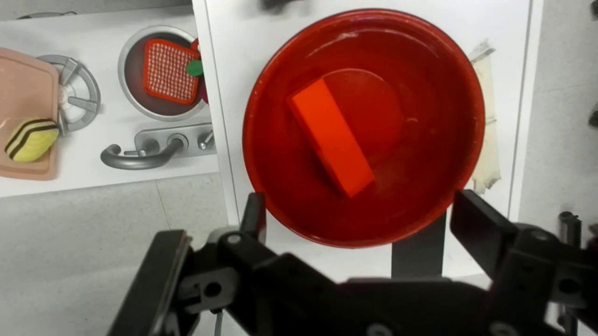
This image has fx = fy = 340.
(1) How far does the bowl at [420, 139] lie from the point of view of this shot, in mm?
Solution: approx. 252 millimetres
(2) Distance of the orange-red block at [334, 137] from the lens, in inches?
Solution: approx. 9.5 inches
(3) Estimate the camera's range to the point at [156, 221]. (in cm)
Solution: approx. 117.7 centimetres
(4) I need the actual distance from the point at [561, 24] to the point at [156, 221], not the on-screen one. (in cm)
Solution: approx. 148.1 centimetres
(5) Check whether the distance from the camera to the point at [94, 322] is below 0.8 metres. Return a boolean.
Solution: false
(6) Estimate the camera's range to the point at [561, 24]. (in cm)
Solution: approx. 110.2 centimetres
